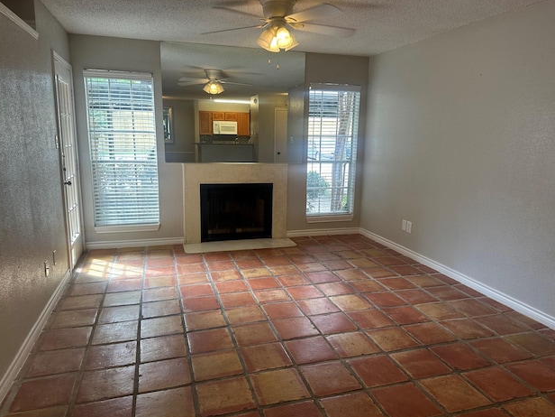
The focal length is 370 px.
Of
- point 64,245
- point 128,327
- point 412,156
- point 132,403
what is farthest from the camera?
point 412,156

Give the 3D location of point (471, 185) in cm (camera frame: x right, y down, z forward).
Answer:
(174, -21, 331)

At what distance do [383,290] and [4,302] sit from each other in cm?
274

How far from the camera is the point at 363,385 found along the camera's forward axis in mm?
2026

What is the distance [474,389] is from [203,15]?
3.33 metres

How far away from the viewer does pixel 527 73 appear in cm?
277

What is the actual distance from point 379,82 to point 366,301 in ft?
9.45

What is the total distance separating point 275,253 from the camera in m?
4.35

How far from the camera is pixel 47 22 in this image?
307 centimetres

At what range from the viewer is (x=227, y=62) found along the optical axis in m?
4.34

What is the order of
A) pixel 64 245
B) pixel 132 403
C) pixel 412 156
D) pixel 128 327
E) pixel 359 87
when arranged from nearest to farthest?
pixel 132 403 < pixel 128 327 < pixel 64 245 < pixel 412 156 < pixel 359 87

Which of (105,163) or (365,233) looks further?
(365,233)

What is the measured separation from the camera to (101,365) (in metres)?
2.18

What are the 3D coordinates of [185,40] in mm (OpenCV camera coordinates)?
(-999, -1820, 4025)

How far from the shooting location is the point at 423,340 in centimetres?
248

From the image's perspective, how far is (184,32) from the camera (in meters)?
3.73

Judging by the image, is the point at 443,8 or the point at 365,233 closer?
the point at 443,8

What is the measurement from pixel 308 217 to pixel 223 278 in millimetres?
1863

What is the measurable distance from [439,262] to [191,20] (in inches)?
130

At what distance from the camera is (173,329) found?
2.58 metres

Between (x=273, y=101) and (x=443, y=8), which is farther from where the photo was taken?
(x=273, y=101)

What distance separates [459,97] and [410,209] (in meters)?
1.31

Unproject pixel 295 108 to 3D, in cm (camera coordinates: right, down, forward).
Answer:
(23, -126, 468)
